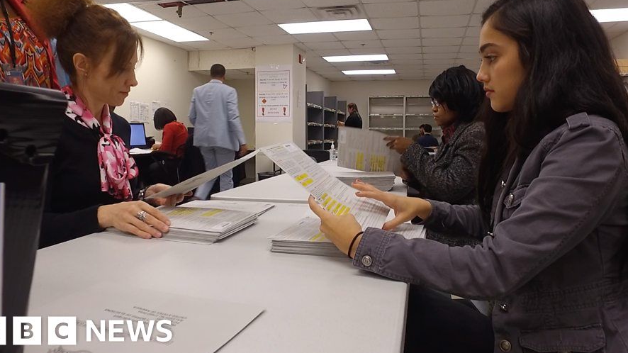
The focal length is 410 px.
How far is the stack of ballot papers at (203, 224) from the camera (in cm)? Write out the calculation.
Endpoints: (160, 209), (258, 216)
Physical size ~ 25.2 cm
Apparent size = sqrt((258 - 160)**2 + (216 - 209)**2) = 98 px
Distance from the camera = focal length * physical size / apparent size = 410 * 25.2 / 98 = 105.4 cm
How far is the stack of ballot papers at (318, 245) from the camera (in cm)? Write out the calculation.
Endpoints: (287, 227), (424, 237)
Physical size ~ 29.6 cm
Apparent size = sqrt((424 - 287)**2 + (237 - 227)**2) = 137 px
Distance from the camera = focal length * physical size / apparent size = 410 * 29.6 / 137 = 88.6 cm
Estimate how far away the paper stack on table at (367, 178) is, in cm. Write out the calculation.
Endpoints: (335, 176), (395, 178)
Physical size ~ 26.9 cm
Apparent size = sqrt((395 - 335)**2 + (178 - 176)**2) = 60 px
Distance from the camera = focal length * physical size / apparent size = 410 * 26.9 / 60 = 183.8 cm
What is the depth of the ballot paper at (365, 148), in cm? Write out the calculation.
Endpoints: (337, 146), (400, 155)
Physical size ~ 28.1 cm
Apparent size = sqrt((400 - 337)**2 + (155 - 146)**2) = 64 px
Distance from the camera = focal length * physical size / apparent size = 410 * 28.1 / 64 = 180.0 cm
